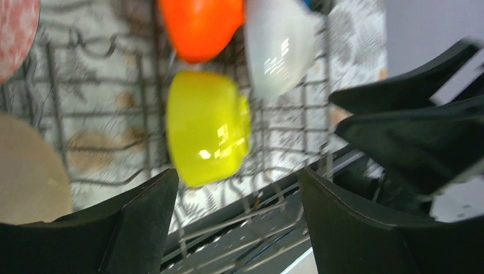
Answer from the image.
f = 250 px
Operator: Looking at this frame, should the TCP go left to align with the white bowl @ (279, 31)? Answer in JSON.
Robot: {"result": false}
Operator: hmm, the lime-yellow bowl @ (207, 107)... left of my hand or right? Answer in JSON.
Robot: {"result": "left"}
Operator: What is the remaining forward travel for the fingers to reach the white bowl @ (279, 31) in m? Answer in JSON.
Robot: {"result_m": 0.137}
